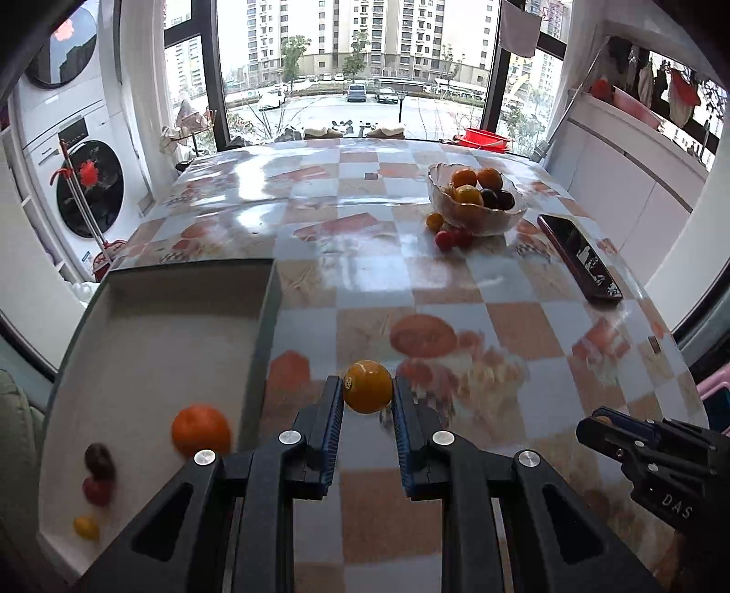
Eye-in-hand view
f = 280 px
With the grey tray @ (151, 328) as the reference, is the dark phone to its left or right in the image? Answer in JSON.
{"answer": "right"}
How does the round yellow-orange fruit @ (367, 386) compare with the grey tray @ (151, 328) in distance from the camera? Answer farther or closer. Answer in JSON.
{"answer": "closer"}
which direction does the round yellow-orange fruit @ (367, 386) need to be dragged to reach the dark phone, right or left? Answer in JSON.
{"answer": "right"}
compared to the round yellow-orange fruit @ (367, 386), is the dark phone farther from or closer to the camera? Answer in JSON.
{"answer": "farther"}
Is the round yellow-orange fruit @ (367, 386) too wide to fit in a gripper that opens to 3.5 cm? Answer in JSON.
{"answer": false}
Answer up or down. In the frame, which way is the dark phone from the round yellow-orange fruit @ (367, 386)? Answer in JSON.
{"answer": "up"}
